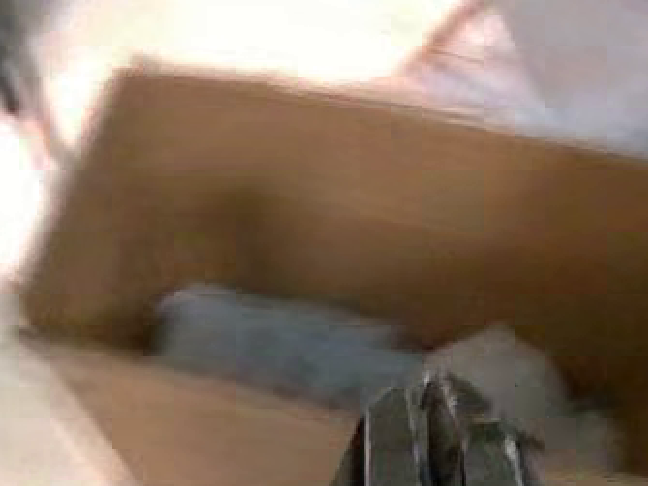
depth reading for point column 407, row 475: 80 millimeters
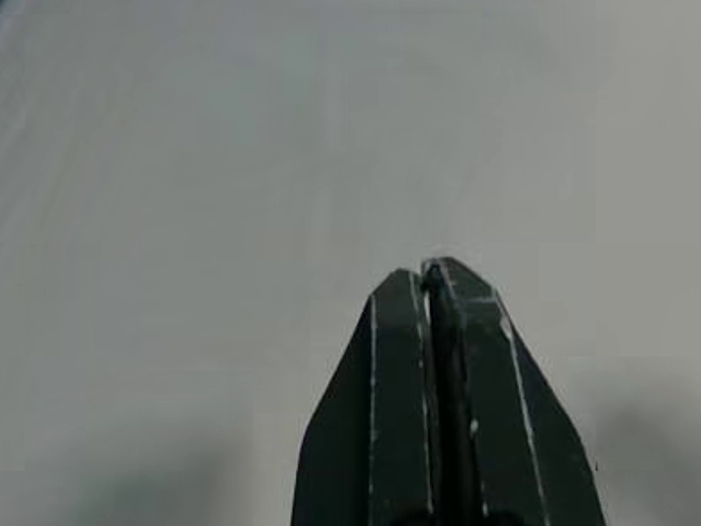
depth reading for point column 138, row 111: 551 millimeters
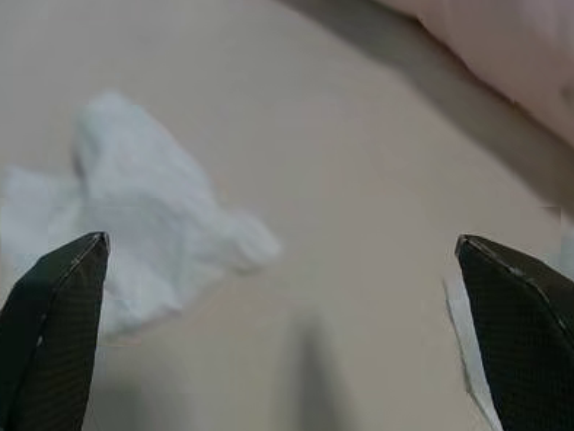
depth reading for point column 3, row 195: 211 millimeters
